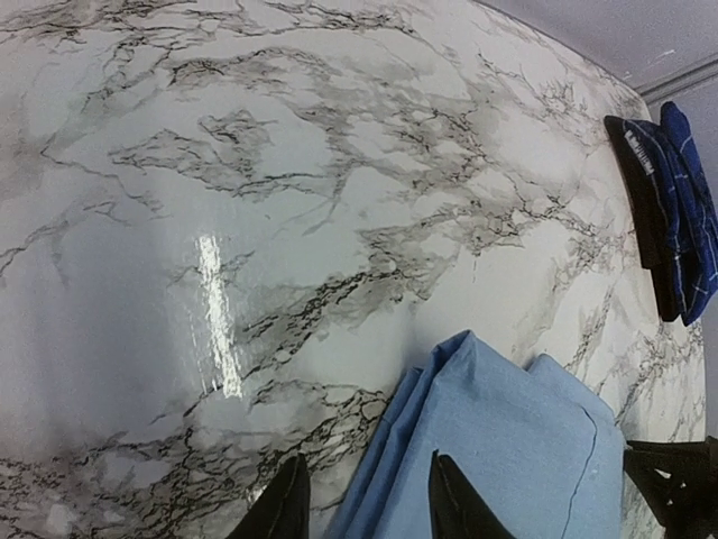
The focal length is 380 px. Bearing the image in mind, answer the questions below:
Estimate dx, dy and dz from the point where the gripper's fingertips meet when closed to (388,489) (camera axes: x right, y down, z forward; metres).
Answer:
(0.008, 0.036, 0.049)

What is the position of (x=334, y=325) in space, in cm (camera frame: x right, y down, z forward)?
(-1.3, 2.0, 16.1)

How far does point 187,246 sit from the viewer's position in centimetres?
13.6

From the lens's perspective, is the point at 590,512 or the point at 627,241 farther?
the point at 627,241

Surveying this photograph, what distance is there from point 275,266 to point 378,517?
0.372 feet

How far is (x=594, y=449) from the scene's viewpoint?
0.21m

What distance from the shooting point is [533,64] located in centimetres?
28.7

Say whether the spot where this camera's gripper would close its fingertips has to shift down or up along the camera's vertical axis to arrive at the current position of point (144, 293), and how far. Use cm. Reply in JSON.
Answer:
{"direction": "up", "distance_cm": 4.7}

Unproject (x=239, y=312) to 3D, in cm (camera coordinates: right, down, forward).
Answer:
(-5.0, 1.4, 14.3)

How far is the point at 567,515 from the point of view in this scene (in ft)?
0.62

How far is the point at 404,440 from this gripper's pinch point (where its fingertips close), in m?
0.06

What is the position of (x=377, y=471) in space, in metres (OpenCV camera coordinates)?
(0.005, 0.083, 0.148)

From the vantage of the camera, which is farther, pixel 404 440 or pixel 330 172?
pixel 330 172

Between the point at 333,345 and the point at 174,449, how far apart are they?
7.9 centimetres

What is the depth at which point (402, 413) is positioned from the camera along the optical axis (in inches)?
6.19

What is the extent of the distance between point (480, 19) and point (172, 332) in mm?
323

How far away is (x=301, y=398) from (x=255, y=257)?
2.37 inches

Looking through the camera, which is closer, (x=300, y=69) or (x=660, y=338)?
(x=300, y=69)

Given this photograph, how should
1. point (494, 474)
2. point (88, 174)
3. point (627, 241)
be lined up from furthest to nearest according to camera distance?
point (627, 241) → point (494, 474) → point (88, 174)

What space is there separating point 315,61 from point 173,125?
0.275 ft

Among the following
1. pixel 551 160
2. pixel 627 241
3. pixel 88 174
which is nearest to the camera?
pixel 88 174

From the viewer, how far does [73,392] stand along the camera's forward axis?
0.349ft

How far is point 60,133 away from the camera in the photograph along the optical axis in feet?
0.37

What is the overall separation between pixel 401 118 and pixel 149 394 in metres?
0.18

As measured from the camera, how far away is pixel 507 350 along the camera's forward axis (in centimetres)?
20.8

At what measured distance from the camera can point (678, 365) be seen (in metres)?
0.37

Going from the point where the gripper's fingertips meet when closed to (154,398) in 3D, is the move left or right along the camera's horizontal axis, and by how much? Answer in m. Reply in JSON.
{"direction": "left", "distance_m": 0.080}
